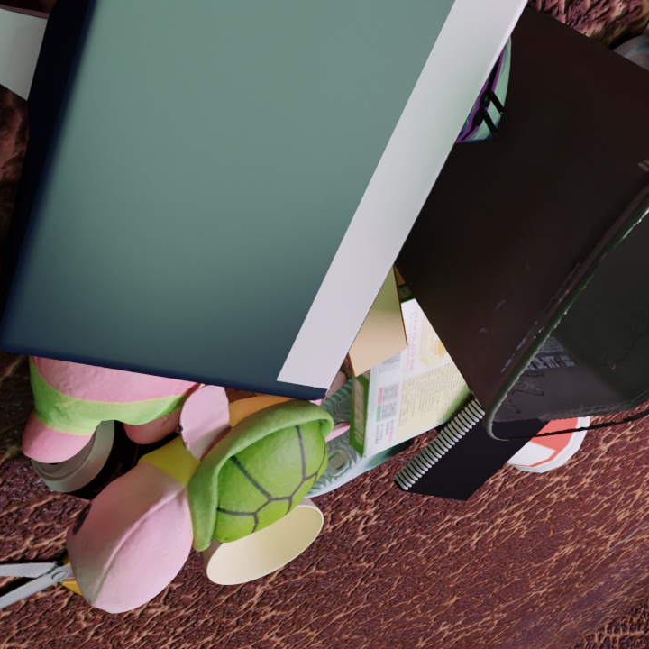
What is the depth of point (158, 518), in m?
0.536
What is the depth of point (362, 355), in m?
0.619
